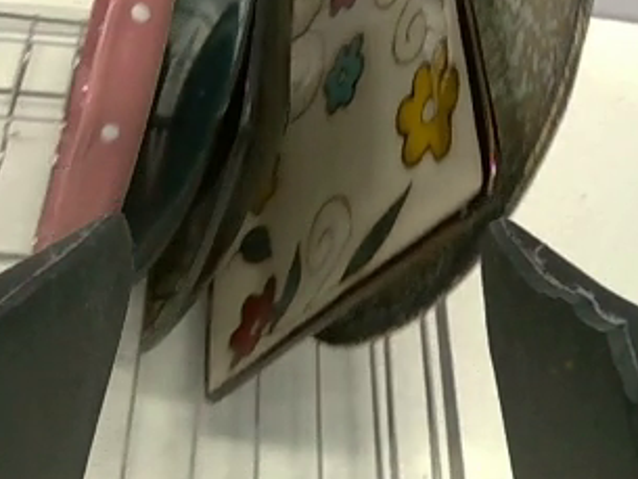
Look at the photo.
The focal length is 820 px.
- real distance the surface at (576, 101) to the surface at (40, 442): 52.2 centimetres
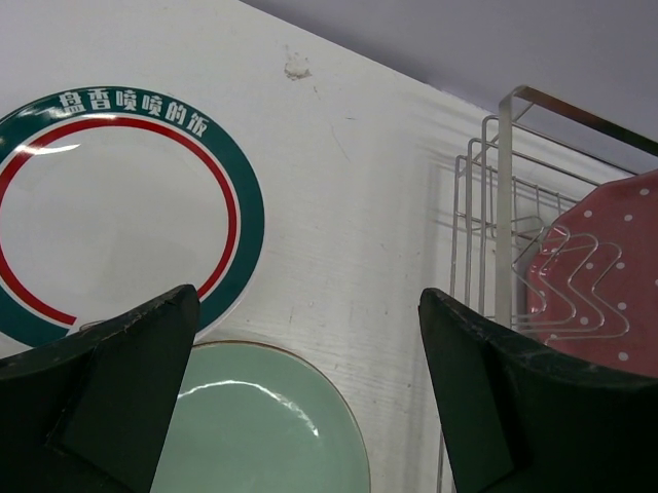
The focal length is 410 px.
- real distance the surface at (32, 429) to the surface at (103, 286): 23.3 centimetres
